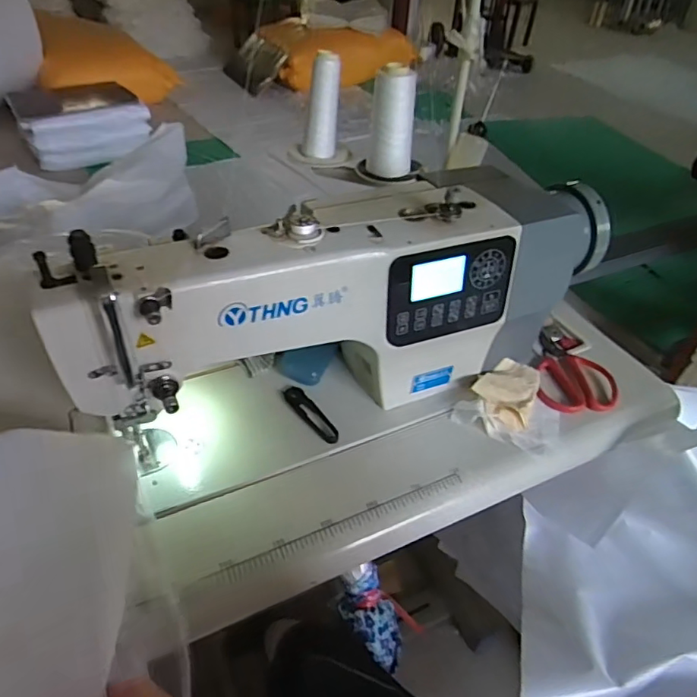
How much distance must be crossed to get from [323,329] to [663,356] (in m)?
1.57

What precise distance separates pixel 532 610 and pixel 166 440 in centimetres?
48.8

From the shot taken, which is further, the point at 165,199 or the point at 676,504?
the point at 165,199

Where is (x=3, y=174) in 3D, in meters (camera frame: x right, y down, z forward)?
(-1.252, -0.632, 1.967)

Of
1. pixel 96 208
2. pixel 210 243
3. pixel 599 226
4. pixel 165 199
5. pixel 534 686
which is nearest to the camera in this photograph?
pixel 210 243

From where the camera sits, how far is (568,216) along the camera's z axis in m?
0.61

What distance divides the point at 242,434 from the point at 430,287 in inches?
10.83

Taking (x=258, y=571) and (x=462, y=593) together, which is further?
(x=462, y=593)

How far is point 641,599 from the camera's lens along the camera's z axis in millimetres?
698

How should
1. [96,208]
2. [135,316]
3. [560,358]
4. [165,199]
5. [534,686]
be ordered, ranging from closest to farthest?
[135,316] → [534,686] → [560,358] → [96,208] → [165,199]

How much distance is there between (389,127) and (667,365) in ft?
4.25

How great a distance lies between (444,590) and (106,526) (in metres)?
0.89

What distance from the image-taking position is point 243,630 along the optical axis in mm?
1092

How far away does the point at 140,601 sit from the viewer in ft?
1.54

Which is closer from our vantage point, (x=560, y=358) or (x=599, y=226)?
(x=599, y=226)

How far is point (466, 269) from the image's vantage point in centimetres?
55.9

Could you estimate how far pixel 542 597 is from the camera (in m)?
0.69

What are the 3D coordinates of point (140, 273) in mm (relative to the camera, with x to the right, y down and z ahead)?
(-173, -62, 451)

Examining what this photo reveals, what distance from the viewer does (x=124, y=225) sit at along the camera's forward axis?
167.8cm

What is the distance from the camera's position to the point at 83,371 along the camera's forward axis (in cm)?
45.5

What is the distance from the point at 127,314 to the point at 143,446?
0.684ft

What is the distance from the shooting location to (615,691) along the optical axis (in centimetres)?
55.8

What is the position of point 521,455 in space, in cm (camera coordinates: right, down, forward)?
(19.5, 12.1, 61.2)
